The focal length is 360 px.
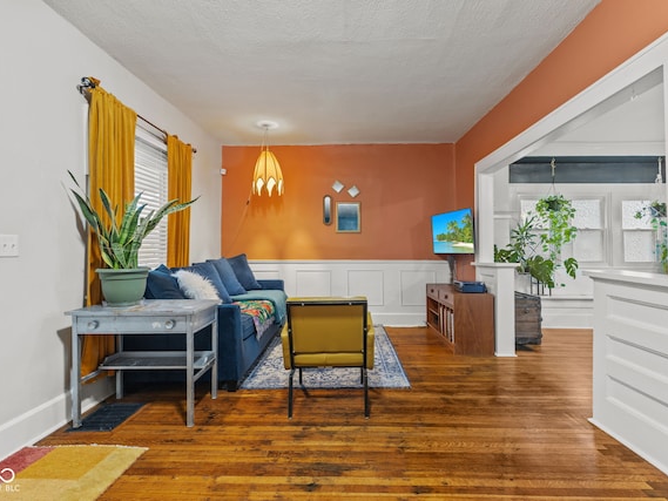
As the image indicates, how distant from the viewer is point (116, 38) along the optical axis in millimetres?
2642

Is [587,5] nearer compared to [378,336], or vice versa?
[587,5]

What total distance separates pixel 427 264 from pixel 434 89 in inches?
102

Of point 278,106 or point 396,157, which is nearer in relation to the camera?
point 278,106

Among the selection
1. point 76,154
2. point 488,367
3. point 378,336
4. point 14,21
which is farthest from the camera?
point 378,336

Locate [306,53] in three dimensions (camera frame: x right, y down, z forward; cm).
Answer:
(-21, -155, 281)

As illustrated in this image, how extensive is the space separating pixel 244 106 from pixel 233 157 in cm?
165

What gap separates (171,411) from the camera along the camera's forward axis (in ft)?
8.31

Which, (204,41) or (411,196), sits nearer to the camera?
(204,41)

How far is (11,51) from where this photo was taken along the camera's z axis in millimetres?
2049

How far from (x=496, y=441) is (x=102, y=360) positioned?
2.70 metres

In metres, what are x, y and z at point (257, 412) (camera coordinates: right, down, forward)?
(-0.53, 1.13, 2.50)

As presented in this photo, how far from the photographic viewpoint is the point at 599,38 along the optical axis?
2199 mm

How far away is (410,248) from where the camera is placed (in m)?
5.36

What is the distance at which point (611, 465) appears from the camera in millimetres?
1841

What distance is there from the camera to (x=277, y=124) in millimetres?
4505

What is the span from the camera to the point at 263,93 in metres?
3.58

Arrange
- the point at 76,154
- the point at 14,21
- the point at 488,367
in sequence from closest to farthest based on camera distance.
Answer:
the point at 14,21, the point at 76,154, the point at 488,367

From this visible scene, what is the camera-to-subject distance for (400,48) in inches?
108

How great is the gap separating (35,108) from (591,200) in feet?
20.2

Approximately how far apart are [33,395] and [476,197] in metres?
4.44

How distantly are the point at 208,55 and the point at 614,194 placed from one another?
5.44m

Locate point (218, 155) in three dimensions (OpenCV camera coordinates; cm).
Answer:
(-171, -142, 537)
